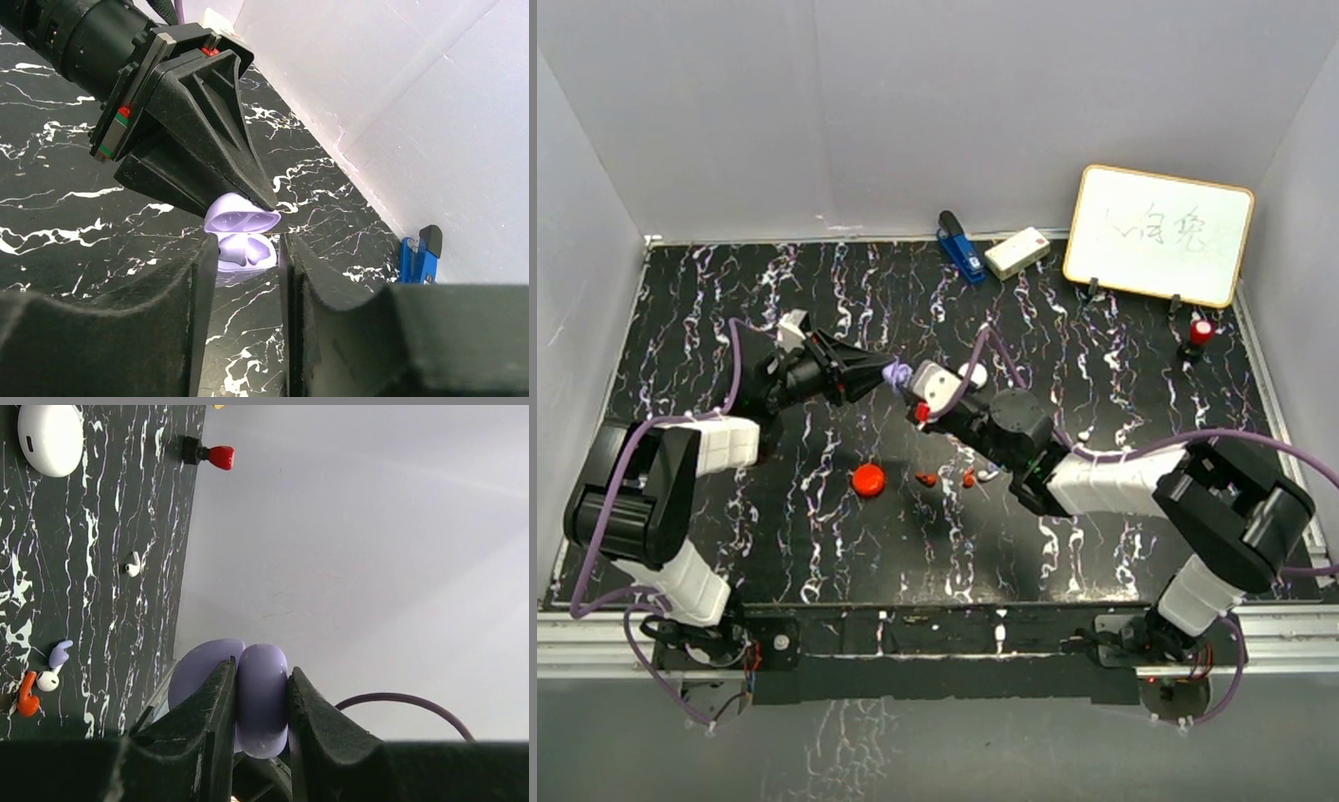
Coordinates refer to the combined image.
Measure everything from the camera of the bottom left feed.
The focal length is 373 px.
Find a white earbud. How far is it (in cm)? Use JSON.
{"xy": [48, 680], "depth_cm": 29.1}
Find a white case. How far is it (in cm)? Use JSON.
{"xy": [49, 434], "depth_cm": 22.0}
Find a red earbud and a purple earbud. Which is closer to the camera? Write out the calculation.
Red earbud: at (27, 695), depth ~ 27.5 cm
Purple earbud: at (59, 654), depth ~ 30.3 cm
Compare the depths: 27.5 < 30.3
Answer: red earbud
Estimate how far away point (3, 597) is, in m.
0.234
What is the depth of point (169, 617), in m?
0.698
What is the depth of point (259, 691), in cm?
13.1
